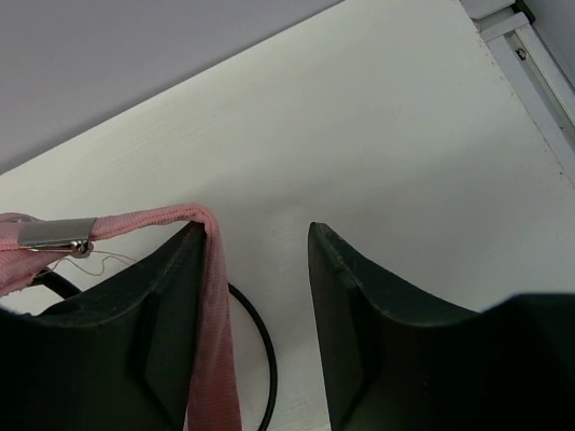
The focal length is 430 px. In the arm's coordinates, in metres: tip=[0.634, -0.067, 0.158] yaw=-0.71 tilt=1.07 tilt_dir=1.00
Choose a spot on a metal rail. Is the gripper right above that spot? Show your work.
Metal rail: at (541, 97)
Going straight down, the gripper lands at: (303, 236)
Gap right in the image ≈ 0.167 m
Gap up in the image ≈ 0.096 m
Image right, in the arm's axes = (cos(yaw), sin(yaw)) = (cos(-0.71), sin(-0.71)) = (0.758, -0.652)
Image up, in the arm's axes = (-sin(yaw), cos(yaw)) = (0.652, 0.758)
Move = gap right × image right + gap up × image up = 0.167 × (0.758, -0.652) + 0.096 × (0.652, 0.758) = (0.189, -0.036) m
Target = tip + move = (0.634, -0.067) + (0.189, -0.036) = (0.823, -0.103) m
Distance to move = √(0.189² + (-0.036)²) = 0.192 m
Lined up (within 0.02 m)? 0.192 ≥ 0.02, so no
